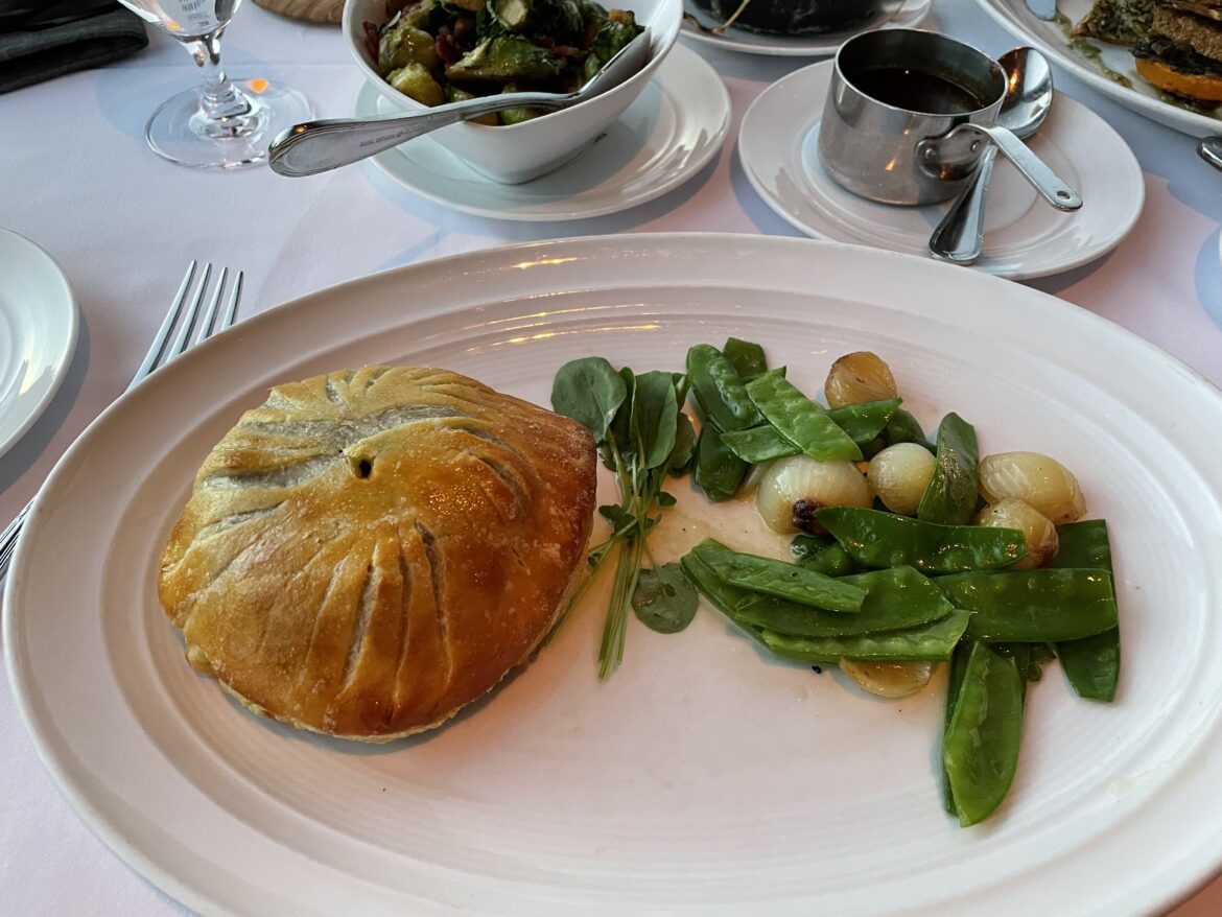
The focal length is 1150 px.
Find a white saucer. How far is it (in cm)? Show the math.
Position in the image: (911, 227)
Edges: (742, 157), (1137, 212)
Size in pixels = √((1137 − 742)² + (212 − 157)²) = 399 px
Actual size ≈ 15.9 cm
Depth = focal length × actual size / size in pixels = 1150 × 15.9 / 399 = 45.8 cm
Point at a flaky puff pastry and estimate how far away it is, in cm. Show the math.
Position in the image: (379, 546)
Edges: (181, 628), (595, 455)
Size in pixels = √((595 − 181)² + (628 − 455)²) = 449 px
Actual size ≈ 12.2 cm
Depth = focal length × actual size / size in pixels = 1150 × 12.2 / 449 = 31.2 cm
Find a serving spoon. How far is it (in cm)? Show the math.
Position in the image: (407, 127)
Edges: (267, 160), (641, 65)
Size in pixels = √((641 − 267)² + (160 − 65)²) = 386 px
Actual size ≈ 14.1 cm
Depth = focal length × actual size / size in pixels = 1150 × 14.1 / 386 = 42.0 cm
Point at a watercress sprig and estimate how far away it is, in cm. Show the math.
Position in the image: (639, 474)
Edges: (623, 660), (625, 367)
Size in pixels = √((625 − 623)² + (660 − 367)²) = 293 px
Actual size ≈ 9.5 cm
Depth = focal length × actual size / size in pixels = 1150 × 9.5 / 293 = 37.3 cm
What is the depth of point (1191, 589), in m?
0.336
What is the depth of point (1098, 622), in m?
0.324
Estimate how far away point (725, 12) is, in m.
0.549
